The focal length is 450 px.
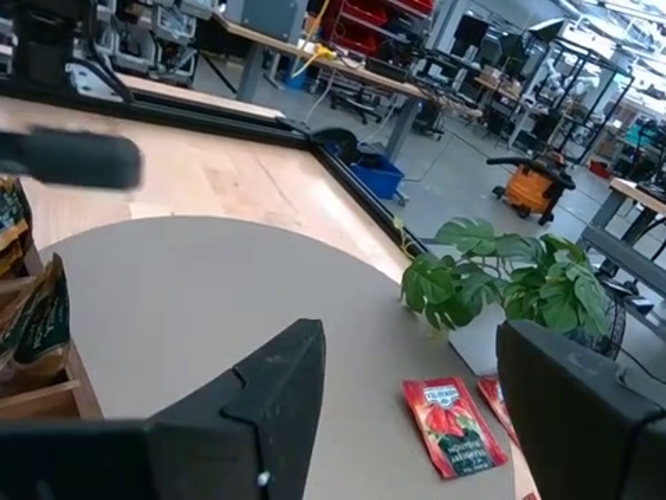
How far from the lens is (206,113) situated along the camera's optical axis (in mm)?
684

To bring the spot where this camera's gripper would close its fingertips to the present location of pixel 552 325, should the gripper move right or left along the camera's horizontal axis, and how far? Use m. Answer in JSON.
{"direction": "right", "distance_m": 0.145}

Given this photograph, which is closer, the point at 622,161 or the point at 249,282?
the point at 249,282

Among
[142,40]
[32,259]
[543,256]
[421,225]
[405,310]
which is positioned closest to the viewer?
[32,259]

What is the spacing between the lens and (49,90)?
54.0cm

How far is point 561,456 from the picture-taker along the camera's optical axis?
73mm

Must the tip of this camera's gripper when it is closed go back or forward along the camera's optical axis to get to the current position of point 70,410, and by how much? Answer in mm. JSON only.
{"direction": "forward", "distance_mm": 107}

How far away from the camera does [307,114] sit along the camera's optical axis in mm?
3512

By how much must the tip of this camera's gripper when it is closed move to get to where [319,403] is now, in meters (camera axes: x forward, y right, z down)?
(-0.011, -0.022, 0.014)

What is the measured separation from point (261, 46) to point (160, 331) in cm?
217.5

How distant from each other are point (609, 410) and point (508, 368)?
33 mm

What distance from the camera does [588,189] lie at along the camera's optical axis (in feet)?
13.971

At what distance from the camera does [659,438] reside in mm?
51

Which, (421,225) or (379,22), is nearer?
(421,225)

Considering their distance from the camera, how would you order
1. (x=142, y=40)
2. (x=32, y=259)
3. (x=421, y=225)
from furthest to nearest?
(x=421, y=225)
(x=142, y=40)
(x=32, y=259)

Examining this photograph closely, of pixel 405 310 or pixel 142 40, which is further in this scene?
pixel 142 40

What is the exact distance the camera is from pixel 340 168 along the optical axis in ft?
2.250

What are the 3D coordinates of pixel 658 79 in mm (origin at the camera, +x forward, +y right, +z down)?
(4023, 3114, -1631)

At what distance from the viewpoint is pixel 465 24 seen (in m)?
4.475

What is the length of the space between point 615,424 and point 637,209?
10.427 feet

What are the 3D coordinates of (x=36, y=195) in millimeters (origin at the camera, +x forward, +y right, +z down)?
(400, -252, -47)

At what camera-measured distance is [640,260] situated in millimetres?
2351

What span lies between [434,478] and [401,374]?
91mm

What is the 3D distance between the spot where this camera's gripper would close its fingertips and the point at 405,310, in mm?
349

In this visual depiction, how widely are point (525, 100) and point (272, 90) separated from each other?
8.621ft

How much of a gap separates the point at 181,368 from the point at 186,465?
27.6 centimetres

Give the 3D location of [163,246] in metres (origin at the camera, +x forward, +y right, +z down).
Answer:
(0.399, -0.146, -0.003)
